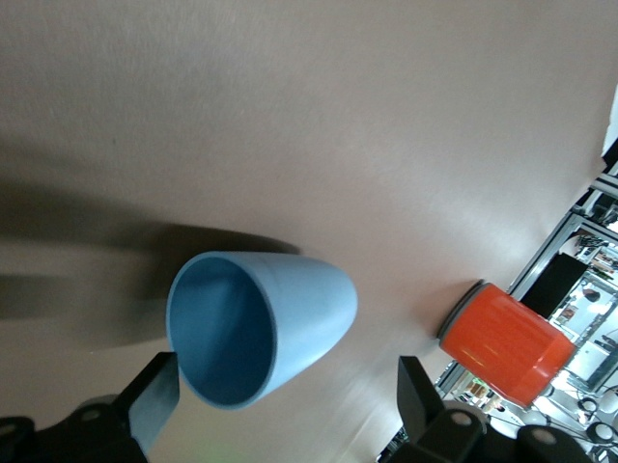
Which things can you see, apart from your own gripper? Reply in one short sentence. I can see a light blue cup, an orange-red cylindrical object with a dark rim, and a cluttered background with metal framing.
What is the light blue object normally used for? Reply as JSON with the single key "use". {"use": "holding drinks"}
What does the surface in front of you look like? It is a plain, smooth, beige-grey surface with some shadows on it.
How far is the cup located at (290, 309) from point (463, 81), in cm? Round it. 23
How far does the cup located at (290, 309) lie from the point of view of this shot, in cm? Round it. 18
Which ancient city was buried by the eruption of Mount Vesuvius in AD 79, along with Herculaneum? Pompeii
